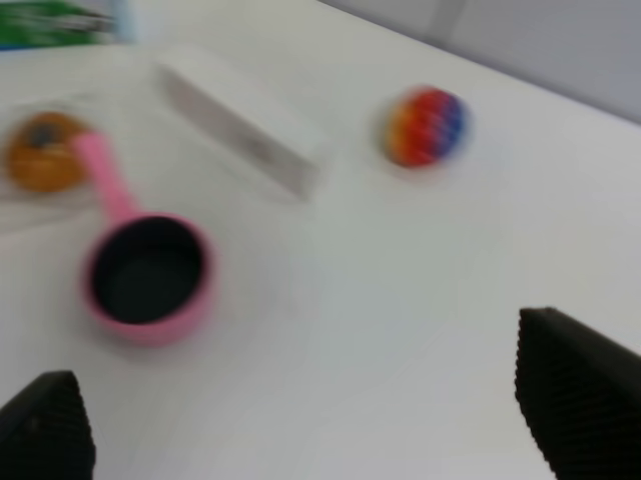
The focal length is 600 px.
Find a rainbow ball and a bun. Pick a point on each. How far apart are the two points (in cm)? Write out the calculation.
Rainbow ball: pixel (426, 124), depth ≈ 46.5 cm
Bun: pixel (39, 150), depth ≈ 43.8 cm
Offset in the image plane ≈ 28.4 cm
Depth offset = 46.5 − 43.8 = 2.7 cm
Straight-line distance = √(offset in the image plane² + depth offset²) = √(28.4² + 2.7²) = 28.5 cm
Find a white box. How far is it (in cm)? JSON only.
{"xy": [240, 131], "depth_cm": 45.9}
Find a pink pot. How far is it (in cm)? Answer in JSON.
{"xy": [148, 276], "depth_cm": 43.1}
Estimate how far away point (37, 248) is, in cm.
43.8
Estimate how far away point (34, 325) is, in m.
0.412
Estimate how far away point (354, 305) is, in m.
0.443
